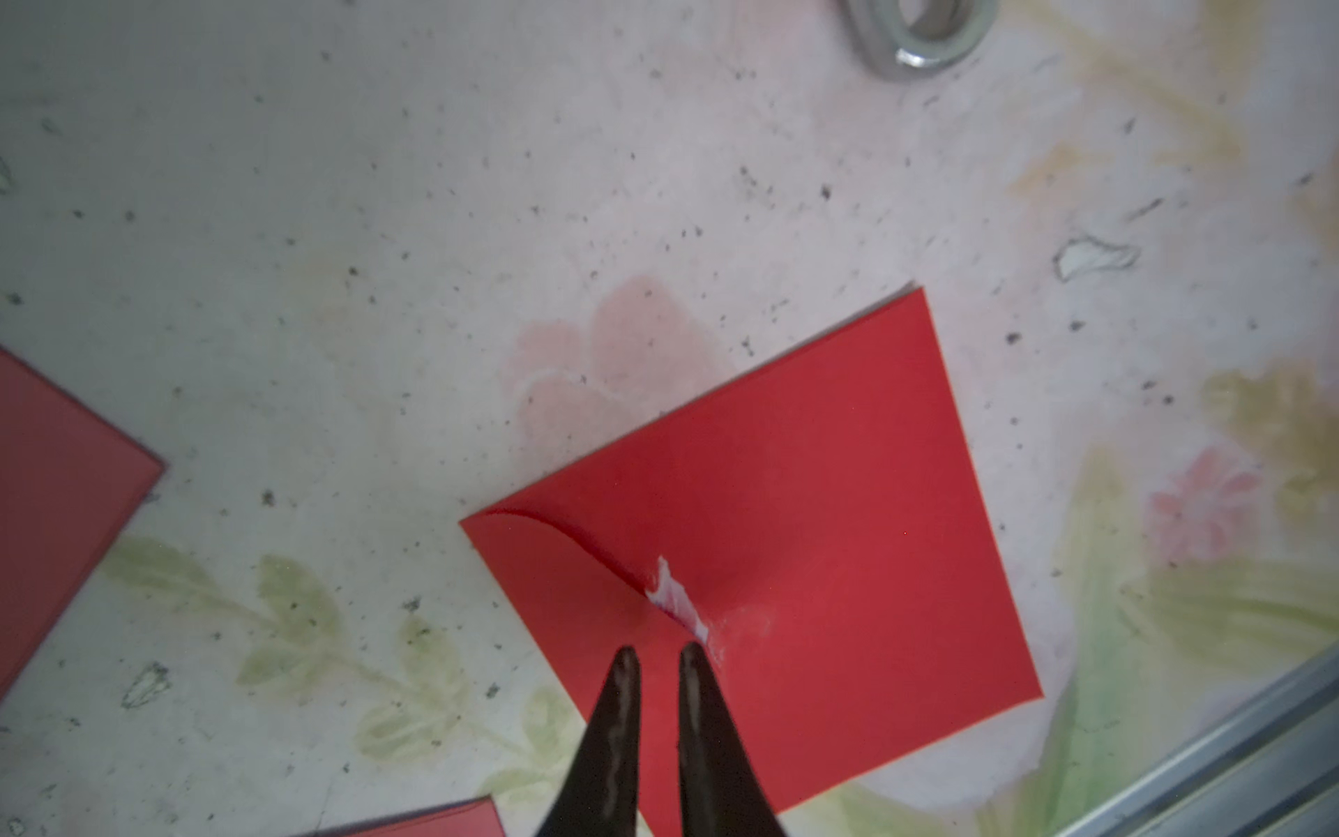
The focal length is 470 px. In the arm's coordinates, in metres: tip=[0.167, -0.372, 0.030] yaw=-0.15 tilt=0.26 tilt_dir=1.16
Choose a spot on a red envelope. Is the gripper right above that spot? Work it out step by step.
Red envelope: at (802, 498)
Spot straight below the gripper: (655, 615)
Gap right in the image ≈ 0.034 m
Gap up in the image ≈ 0.027 m
Image right, in the arm's axes = (cos(yaw), sin(yaw)) = (cos(-0.15), sin(-0.15)) = (0.989, -0.149)
Image up, in the arm's axes = (-sin(yaw), cos(yaw)) = (0.149, 0.989)
Move = gap right * image right + gap up * image up = 0.034 * (0.989, -0.149) + 0.027 * (0.149, 0.989) = (0.038, 0.022) m
Target = tip + move = (0.167, -0.372) + (0.038, 0.022) = (0.205, -0.350) m
Distance to move = sqrt(0.038^2 + 0.022^2) = 0.044 m
Lined up (within 0.02 m)? 0.044 >= 0.02, so no
